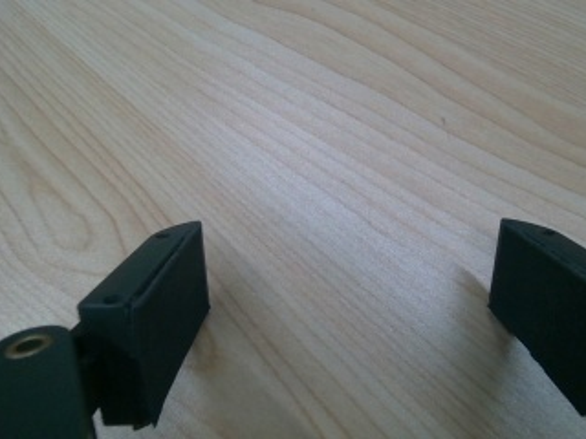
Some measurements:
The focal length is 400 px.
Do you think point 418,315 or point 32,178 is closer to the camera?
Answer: point 418,315
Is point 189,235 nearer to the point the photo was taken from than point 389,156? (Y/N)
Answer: Y
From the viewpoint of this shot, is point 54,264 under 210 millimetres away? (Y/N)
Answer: Y
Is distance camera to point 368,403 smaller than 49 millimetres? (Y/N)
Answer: N
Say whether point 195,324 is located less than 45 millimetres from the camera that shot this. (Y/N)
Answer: N
